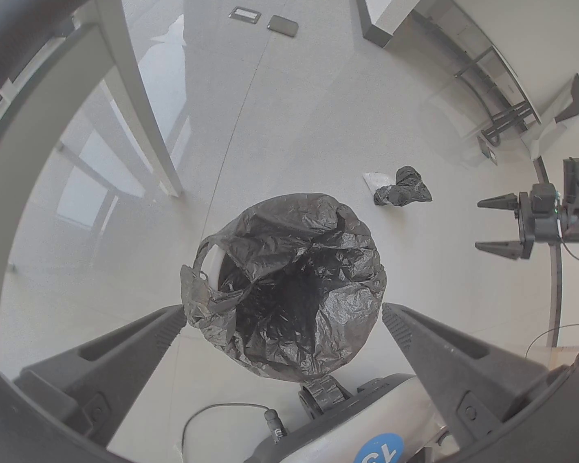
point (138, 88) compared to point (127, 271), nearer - Point (138, 88)
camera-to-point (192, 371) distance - 38.8 centimeters
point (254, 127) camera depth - 51.7 centimeters
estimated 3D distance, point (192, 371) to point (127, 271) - 25.5 centimeters
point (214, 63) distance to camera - 50.4 centimeters
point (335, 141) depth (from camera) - 60.0 centimeters
